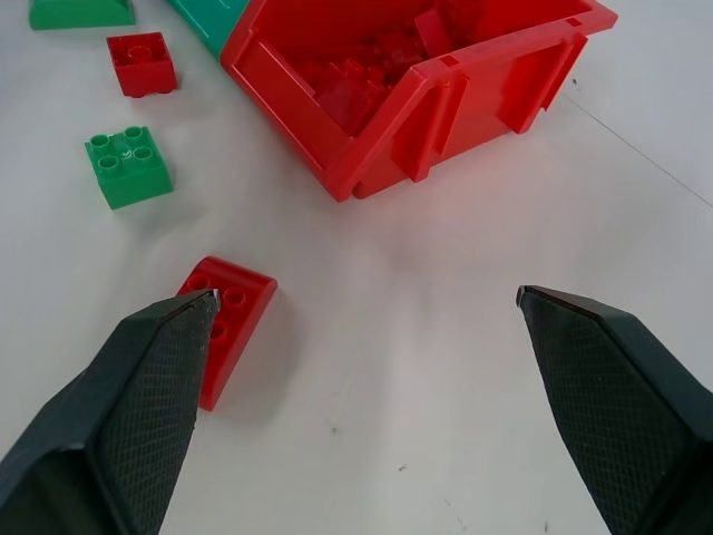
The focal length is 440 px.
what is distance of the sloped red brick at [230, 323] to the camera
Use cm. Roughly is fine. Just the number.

18

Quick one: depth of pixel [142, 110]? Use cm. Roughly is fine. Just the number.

27

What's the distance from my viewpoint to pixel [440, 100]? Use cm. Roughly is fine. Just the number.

20

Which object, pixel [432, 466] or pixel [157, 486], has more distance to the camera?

pixel [432, 466]

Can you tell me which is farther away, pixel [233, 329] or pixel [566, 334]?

pixel [233, 329]

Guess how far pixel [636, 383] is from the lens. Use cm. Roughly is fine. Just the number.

6

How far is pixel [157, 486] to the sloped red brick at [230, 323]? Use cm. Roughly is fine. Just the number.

11

